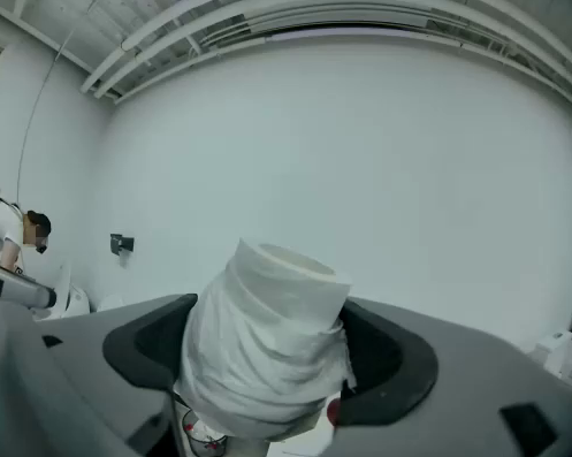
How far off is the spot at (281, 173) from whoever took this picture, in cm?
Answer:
approximately 72.1 centimetres
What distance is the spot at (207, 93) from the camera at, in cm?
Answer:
approximately 83.4 centimetres
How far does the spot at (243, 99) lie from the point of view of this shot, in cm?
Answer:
approximately 78.4 centimetres
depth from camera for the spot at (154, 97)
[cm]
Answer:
approximately 94.3 centimetres
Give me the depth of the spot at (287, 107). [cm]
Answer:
approximately 73.5 centimetres
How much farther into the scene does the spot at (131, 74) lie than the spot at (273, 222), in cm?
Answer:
approximately 17.0 centimetres
